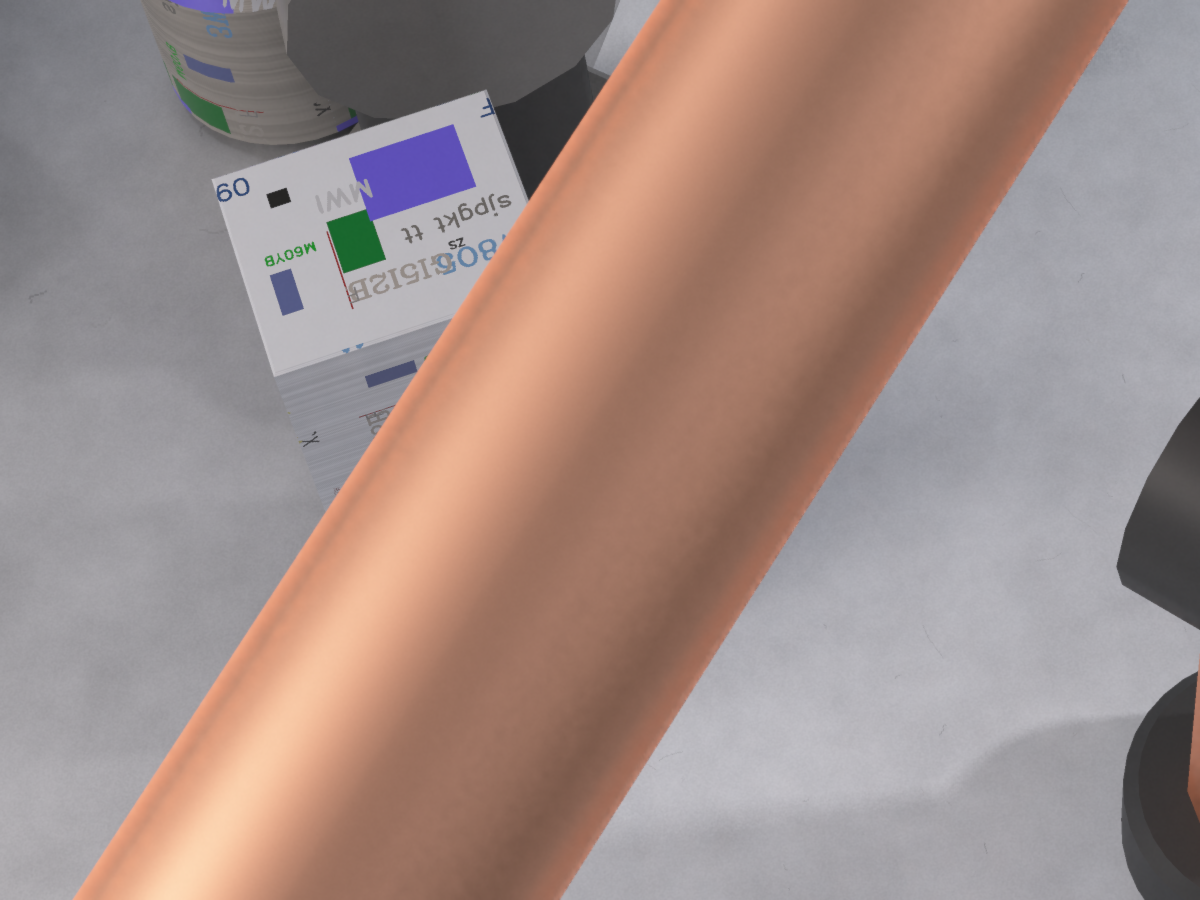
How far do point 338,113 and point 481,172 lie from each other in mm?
257

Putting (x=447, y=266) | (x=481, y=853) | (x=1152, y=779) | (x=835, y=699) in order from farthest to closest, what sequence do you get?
1. (x=835, y=699)
2. (x=1152, y=779)
3. (x=447, y=266)
4. (x=481, y=853)

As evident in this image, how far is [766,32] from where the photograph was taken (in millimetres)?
384

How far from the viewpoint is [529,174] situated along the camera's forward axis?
37.81 inches

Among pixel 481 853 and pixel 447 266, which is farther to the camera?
pixel 447 266

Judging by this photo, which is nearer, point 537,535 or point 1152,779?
point 537,535

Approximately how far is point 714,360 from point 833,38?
40mm

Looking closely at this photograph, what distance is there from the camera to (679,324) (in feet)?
1.239

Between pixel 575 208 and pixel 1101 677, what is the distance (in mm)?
596

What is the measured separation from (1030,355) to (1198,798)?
0.180 meters

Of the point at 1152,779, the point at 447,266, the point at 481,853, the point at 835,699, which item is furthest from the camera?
the point at 835,699

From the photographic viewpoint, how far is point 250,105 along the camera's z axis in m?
1.063

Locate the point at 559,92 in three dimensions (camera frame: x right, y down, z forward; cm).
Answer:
(-1.2, -10.2, 94.5)

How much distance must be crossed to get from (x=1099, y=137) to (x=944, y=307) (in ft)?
0.262

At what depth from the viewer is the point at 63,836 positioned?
970mm

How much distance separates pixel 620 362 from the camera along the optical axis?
1.237 ft

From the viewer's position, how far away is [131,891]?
37.6cm

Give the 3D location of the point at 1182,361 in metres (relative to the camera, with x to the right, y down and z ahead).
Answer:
(0.177, -0.027, 1.007)

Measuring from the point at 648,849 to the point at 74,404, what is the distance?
243 millimetres

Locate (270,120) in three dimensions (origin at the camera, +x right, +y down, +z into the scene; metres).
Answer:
(-0.106, -0.106, 1.069)

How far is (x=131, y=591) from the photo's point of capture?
3.310 ft

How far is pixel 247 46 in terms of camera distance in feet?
3.397
